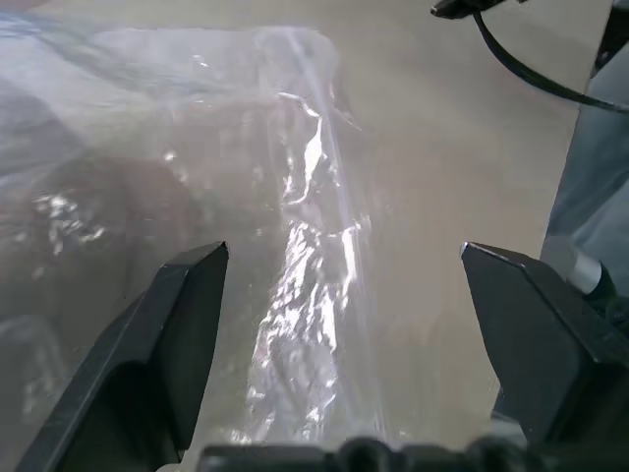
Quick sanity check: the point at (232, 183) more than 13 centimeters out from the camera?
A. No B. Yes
B.
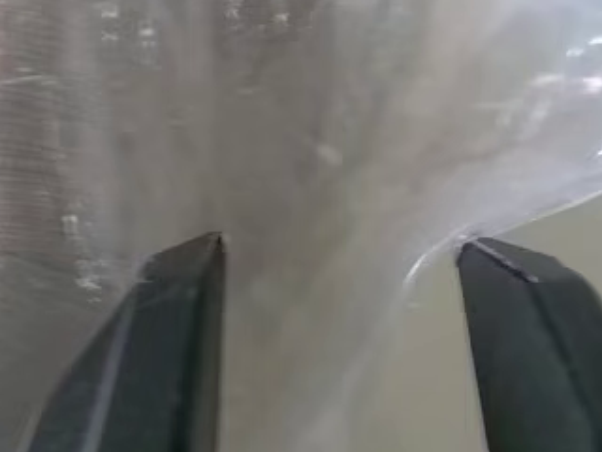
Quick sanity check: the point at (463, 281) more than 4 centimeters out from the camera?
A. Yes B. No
A.
